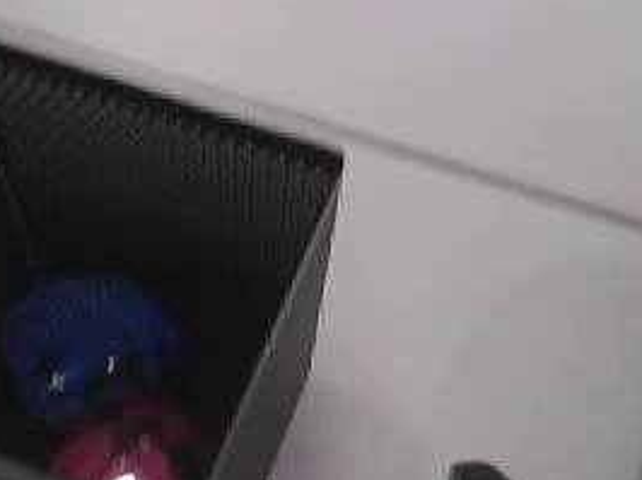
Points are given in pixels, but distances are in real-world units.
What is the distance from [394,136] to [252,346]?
0.080 meters

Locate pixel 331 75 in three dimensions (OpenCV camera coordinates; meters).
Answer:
(0.003, -0.046, 0.332)

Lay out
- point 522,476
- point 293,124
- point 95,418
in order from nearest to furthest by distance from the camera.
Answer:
point 95,418, point 522,476, point 293,124

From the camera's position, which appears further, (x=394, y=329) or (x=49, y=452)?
(x=394, y=329)

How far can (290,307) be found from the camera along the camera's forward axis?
0.626 ft

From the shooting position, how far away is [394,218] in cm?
31.0

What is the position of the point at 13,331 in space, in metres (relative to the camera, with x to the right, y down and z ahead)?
(-0.066, 0.020, 0.249)

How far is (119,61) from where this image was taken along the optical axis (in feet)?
1.089

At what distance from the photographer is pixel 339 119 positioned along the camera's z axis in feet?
1.067

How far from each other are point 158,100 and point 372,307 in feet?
0.384

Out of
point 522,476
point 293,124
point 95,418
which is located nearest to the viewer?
point 95,418

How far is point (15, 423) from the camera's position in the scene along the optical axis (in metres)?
0.267

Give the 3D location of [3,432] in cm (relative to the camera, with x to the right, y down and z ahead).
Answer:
(-7.3, 4.5, 26.7)

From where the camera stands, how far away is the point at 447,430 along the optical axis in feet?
0.934

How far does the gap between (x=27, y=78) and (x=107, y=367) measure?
0.234 ft

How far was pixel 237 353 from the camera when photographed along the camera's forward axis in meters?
0.281

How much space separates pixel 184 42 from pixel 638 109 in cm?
12.6

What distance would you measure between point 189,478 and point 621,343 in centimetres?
11.7

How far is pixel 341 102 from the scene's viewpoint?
328 millimetres

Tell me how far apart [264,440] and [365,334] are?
0.073m

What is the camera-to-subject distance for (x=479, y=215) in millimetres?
313

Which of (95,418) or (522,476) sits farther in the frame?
(522,476)
